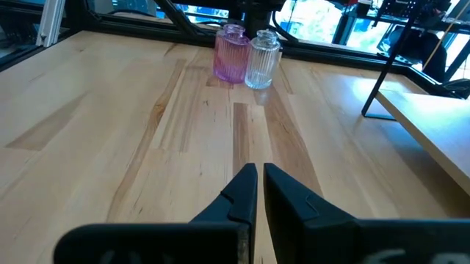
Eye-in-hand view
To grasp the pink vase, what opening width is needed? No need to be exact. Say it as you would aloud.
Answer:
five centimetres
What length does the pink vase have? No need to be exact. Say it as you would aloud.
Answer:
nine centimetres
